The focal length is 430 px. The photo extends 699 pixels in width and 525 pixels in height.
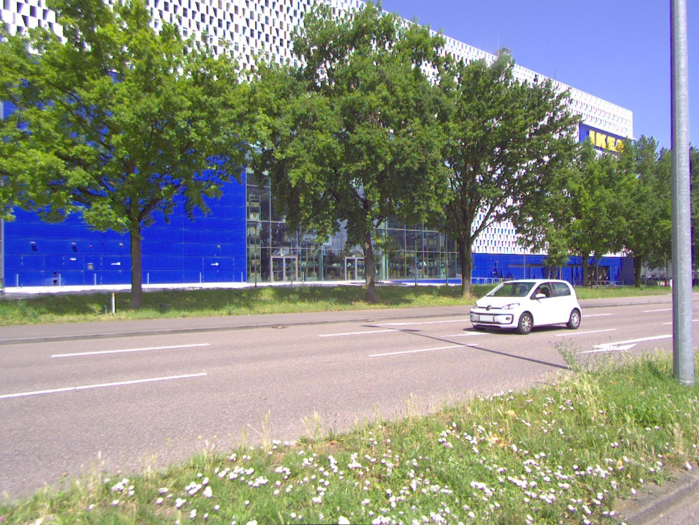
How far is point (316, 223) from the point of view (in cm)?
1995

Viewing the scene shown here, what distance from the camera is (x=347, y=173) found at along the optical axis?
19597 mm

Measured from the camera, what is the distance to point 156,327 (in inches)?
500

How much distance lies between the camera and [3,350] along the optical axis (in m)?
8.81

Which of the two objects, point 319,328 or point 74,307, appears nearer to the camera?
point 319,328

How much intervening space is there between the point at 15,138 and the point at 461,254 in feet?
78.2

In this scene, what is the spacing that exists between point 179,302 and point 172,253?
15484mm

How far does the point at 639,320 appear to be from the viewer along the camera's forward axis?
15.0m

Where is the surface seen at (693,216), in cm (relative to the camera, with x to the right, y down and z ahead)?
(3526, -454, 4602)

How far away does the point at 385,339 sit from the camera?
1010 cm

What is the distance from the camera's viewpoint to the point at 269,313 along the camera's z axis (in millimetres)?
16746

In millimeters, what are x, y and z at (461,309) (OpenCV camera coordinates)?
(5101, 2067, 19899)

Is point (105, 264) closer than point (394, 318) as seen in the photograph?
No

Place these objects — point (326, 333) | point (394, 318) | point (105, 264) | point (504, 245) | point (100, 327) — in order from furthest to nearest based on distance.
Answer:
1. point (504, 245)
2. point (105, 264)
3. point (394, 318)
4. point (100, 327)
5. point (326, 333)

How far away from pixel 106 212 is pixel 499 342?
13.3m

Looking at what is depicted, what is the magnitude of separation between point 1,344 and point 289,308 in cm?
1042

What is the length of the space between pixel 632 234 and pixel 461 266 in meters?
28.3

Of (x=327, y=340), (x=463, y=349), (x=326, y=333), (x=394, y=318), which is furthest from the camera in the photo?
(x=394, y=318)

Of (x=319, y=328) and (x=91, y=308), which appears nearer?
(x=319, y=328)

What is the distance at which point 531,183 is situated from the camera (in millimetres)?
28298

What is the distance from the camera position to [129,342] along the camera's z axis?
9.84 meters

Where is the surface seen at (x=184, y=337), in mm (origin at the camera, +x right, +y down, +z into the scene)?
(-4251, 1840, 10843)

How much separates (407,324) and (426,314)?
4.82 metres
